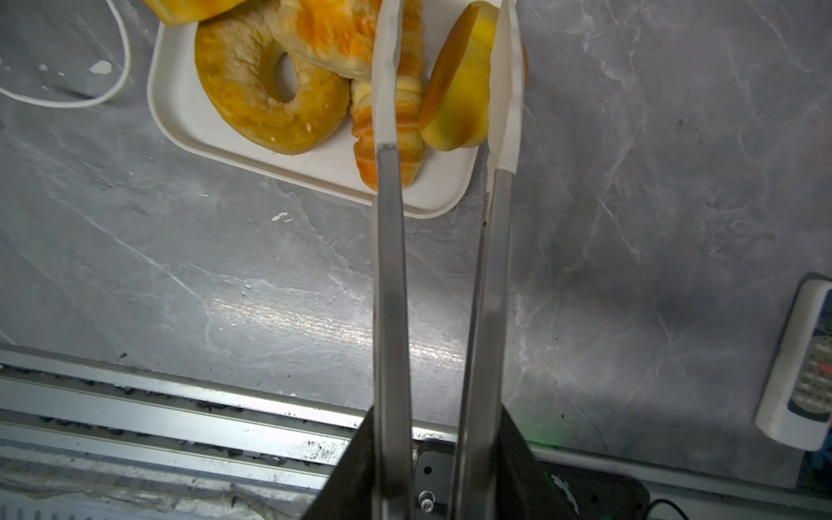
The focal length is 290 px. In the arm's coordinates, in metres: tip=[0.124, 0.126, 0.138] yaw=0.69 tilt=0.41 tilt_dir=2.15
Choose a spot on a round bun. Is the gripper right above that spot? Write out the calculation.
Round bun: at (459, 81)
Going straight down, the gripper lands at: (423, 309)
Error right in the image ≈ 0.019 m
Error up in the image ≈ 0.133 m
Image right, in the arm's axes = (cos(yaw), sin(yaw)) = (cos(0.69), sin(0.69)) = (0.771, 0.637)
Image up, in the arm's axes = (-sin(yaw), cos(yaw)) = (-0.637, 0.771)
Move = error right × image right + error up × image up = 0.019 × (0.771, 0.637) + 0.133 × (-0.637, 0.771) = (-0.070, 0.115) m
Target = tip + move = (0.124, 0.126) + (-0.070, 0.115) = (0.054, 0.241) m
Length of the move = √((-0.070)² + 0.115²) = 0.135 m
Lined up (within 0.02 m)? 0.135 ≥ 0.02, so no
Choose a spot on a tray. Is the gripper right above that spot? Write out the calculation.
Tray: at (216, 130)
Going straight down, the gripper lands at: (423, 309)
Error right in the image ≈ -0.146 m
Error up in the image ≈ 0.125 m
Image right, in the arm's axes = (cos(yaw), sin(yaw)) = (cos(0.69), sin(0.69)) = (0.771, 0.637)
Image up, in the arm's axes = (-sin(yaw), cos(yaw)) = (-0.637, 0.771)
Move = error right × image right + error up × image up = -0.146 × (0.771, 0.637) + 0.125 × (-0.637, 0.771) = (-0.192, 0.003) m
Target = tip + move = (0.124, 0.126) + (-0.192, 0.003) = (-0.068, 0.129) m
Length of the move = √((-0.192)² + 0.003²) = 0.192 m
Lined up (within 0.02 m)? 0.192 ≥ 0.02, so no
